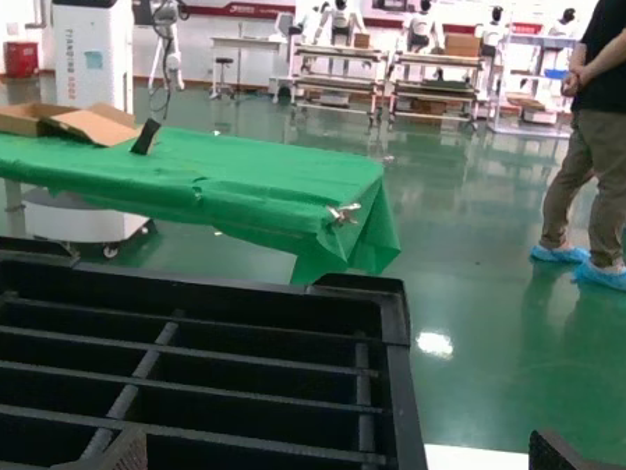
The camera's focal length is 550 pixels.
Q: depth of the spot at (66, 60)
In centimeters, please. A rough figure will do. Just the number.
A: 221
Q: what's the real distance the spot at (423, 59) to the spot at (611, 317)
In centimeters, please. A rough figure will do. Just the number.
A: 396
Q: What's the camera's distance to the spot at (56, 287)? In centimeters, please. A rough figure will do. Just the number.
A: 49
